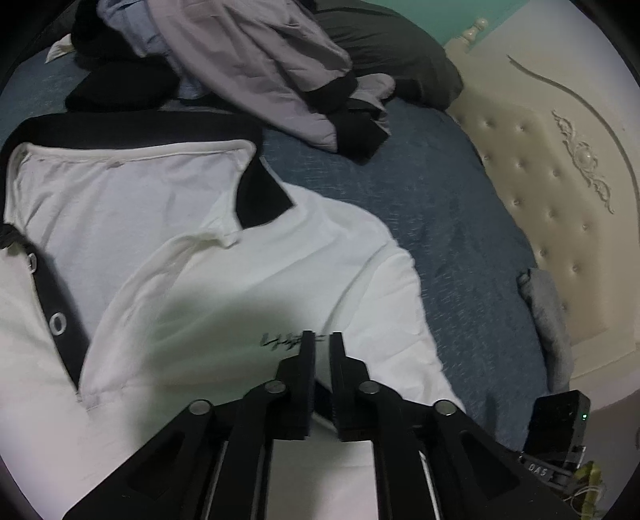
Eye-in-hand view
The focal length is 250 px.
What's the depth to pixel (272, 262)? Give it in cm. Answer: 16.1 cm
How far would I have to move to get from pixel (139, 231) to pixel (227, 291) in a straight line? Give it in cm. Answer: 7.2 cm
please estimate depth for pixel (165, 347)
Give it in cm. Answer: 10.3 cm
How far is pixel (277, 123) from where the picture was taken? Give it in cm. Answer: 23.3 cm
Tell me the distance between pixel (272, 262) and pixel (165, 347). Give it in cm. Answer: 8.7 cm
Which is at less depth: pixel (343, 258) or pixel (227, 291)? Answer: pixel (227, 291)
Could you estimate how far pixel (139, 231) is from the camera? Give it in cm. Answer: 12.5 cm
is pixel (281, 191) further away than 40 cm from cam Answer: no
